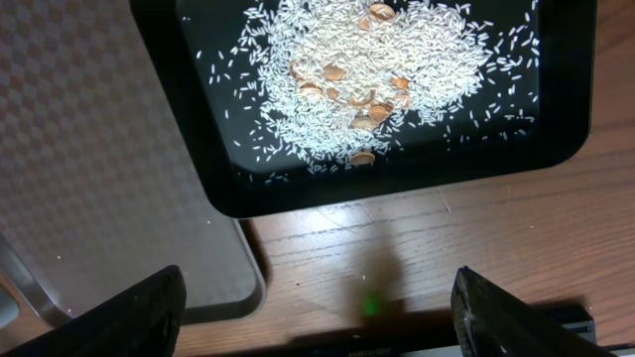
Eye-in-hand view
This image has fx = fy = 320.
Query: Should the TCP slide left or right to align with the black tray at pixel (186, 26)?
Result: left
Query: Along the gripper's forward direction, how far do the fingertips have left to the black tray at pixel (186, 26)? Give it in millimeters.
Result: 200 millimeters
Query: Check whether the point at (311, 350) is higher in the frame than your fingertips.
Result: no
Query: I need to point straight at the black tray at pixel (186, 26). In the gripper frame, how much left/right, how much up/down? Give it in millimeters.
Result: left: 100 millimeters, up: 75 millimeters
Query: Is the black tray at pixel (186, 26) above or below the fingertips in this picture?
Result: above
